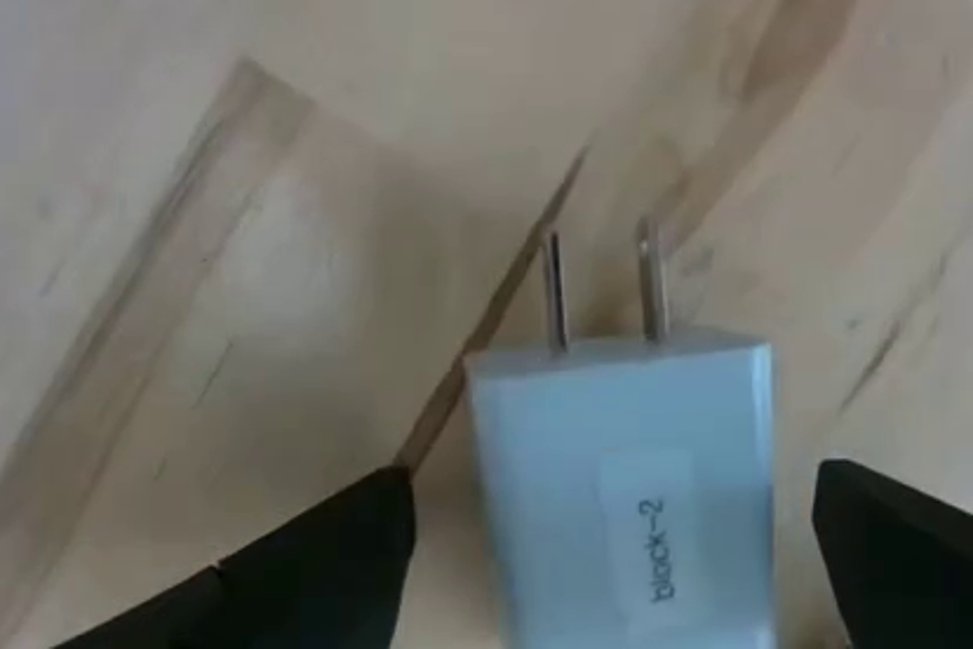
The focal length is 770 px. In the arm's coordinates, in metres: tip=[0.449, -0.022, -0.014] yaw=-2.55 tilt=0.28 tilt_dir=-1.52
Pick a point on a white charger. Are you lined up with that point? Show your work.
White charger: at (623, 424)
Going straight down, the gripper lands at: (634, 504)
Offset right in the picture ≈ -0.009 m
Offset up in the picture ≈ 0.017 m
Picture right, in the arm's axes = (cos(yaw), sin(yaw)) = (cos(-2.55), sin(-2.55)) = (-0.830, -0.558)
Picture up, in the arm's axes = (-sin(yaw), cos(yaw)) = (0.558, -0.830)
Move = offset right · picture right + offset up · picture up = -0.009 · (-0.830, -0.558) + 0.017 · (0.558, -0.830) = (0.017, -0.009) m
Target = tip + move = (0.449, -0.022) + (0.017, -0.009) = (0.466, -0.031) m
Length of the move = √(0.017² + (-0.009)²) = 0.019 m
Lined up (within 0.02 m)? 0.019 < 0.02, so yes
